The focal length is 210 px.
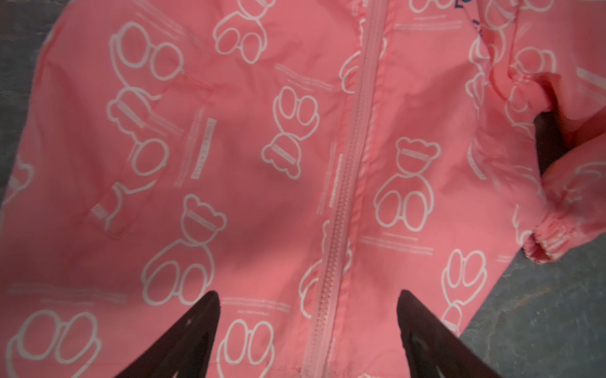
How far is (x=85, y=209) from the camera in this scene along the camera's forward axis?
12.6 centimetres

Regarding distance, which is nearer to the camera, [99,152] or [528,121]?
[99,152]

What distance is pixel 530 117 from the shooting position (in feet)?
0.666

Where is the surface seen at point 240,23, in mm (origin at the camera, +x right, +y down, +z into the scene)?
(-47, -111, 155)

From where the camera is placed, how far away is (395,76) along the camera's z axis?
0.176 m

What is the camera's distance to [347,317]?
156 mm

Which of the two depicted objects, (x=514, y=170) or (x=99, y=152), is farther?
(x=514, y=170)

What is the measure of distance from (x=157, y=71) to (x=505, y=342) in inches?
14.58

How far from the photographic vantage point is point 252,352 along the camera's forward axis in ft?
0.473

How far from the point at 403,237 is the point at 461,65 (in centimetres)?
14.3

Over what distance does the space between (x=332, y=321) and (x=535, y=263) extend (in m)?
0.228

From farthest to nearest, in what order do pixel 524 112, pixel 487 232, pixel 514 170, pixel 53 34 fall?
1. pixel 524 112
2. pixel 514 170
3. pixel 487 232
4. pixel 53 34

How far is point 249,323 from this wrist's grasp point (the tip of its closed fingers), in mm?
73

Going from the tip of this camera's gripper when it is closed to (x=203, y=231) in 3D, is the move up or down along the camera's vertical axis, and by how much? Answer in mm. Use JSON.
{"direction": "up", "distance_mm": 22}

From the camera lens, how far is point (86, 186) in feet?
0.415

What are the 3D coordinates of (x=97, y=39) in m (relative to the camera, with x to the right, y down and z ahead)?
(-0.125, -0.082, 0.128)

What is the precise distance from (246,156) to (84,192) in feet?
0.315

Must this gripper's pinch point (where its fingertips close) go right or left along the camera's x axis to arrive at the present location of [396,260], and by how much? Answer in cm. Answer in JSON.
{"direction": "right", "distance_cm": 6.7}

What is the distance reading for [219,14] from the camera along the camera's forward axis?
0.498 feet

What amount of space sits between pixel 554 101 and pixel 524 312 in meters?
0.197

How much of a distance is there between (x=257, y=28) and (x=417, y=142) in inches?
5.75

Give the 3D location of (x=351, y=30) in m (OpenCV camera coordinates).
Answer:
(0.038, -0.117, 0.171)

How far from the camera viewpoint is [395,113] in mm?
174

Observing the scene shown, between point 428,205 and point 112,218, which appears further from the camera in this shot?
point 428,205

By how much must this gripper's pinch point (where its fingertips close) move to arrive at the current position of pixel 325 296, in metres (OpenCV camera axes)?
(0.016, 0.028, 0.062)

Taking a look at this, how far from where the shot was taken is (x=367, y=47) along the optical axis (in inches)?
6.84

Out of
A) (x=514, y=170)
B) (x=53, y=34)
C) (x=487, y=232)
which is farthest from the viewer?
(x=514, y=170)
